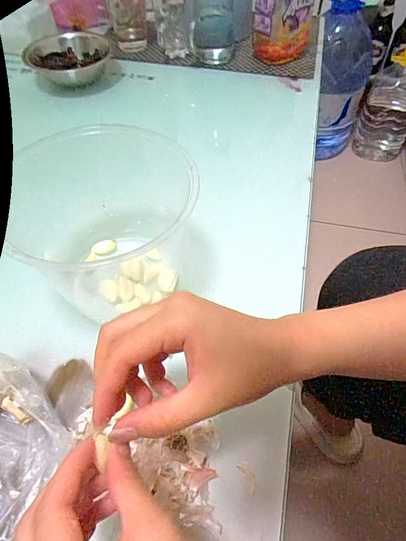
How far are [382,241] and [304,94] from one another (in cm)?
58.2

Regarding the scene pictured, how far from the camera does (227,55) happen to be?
684 mm

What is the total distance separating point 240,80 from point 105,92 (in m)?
0.25

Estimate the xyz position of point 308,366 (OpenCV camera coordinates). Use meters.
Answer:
(0.064, 0.059, 0.220)

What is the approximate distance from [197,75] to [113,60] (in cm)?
16.0

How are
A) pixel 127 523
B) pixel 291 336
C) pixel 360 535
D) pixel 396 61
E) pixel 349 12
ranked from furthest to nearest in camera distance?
1. pixel 396 61
2. pixel 349 12
3. pixel 360 535
4. pixel 291 336
5. pixel 127 523

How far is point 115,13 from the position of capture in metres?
0.69

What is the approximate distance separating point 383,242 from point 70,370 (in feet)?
3.22

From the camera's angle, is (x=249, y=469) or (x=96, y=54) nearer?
(x=249, y=469)

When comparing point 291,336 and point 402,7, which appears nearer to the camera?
point 291,336

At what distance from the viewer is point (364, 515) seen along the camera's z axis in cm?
63.2

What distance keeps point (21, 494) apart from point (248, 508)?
0.547 feet

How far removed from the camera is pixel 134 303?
355 millimetres

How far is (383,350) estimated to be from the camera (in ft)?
0.77

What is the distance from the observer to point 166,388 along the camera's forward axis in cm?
24.1

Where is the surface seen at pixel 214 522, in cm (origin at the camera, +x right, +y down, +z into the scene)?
(0.8, 18.1, 25.9)

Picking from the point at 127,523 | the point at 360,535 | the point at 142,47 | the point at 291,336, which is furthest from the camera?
the point at 142,47

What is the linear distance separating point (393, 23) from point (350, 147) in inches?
15.29

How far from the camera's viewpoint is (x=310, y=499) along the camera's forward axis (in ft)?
2.13

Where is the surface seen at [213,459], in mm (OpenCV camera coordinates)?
(8, 148, 283)

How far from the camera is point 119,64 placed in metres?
0.68

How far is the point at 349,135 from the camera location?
1178 mm
